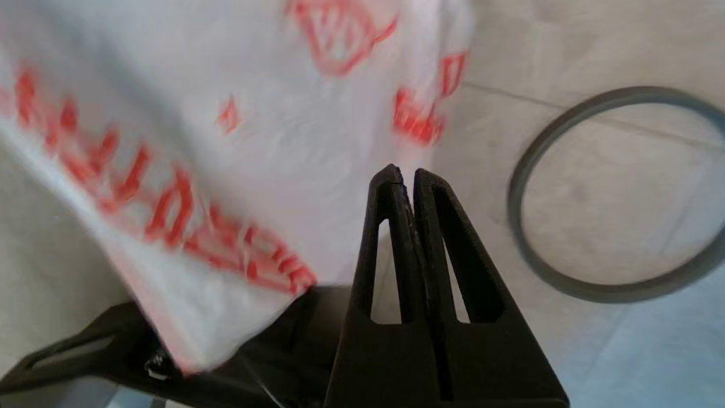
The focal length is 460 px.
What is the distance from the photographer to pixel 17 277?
0.678 meters

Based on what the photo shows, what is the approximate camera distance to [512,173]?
0.500 m

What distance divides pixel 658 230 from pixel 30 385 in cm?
64.9

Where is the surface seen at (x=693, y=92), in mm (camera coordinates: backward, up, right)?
(-432, 110, 326)

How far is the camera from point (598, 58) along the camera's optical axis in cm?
43.4

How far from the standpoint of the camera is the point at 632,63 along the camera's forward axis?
16.92 inches

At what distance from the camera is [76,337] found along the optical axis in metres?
0.464

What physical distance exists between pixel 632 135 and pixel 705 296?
0.784 ft

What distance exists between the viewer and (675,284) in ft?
1.700

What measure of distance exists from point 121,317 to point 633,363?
629mm

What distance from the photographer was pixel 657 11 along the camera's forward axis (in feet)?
1.334

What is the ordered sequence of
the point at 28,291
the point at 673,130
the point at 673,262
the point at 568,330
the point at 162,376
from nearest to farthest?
the point at 162,376, the point at 673,130, the point at 673,262, the point at 568,330, the point at 28,291

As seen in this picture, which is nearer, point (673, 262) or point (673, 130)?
point (673, 130)

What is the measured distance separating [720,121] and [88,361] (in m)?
0.625

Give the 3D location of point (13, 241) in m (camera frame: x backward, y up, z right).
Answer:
(-0.649, -0.053, -0.492)

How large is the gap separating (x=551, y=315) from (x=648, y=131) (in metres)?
0.255

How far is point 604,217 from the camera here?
50.7 cm

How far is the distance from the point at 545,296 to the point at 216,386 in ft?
1.308

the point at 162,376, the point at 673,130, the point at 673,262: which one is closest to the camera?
the point at 162,376

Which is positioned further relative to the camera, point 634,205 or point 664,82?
point 634,205

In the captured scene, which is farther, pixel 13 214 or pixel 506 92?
pixel 13 214

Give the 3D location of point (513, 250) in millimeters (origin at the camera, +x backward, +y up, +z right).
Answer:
(-544, -57, 183)

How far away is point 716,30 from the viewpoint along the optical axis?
1.331 ft
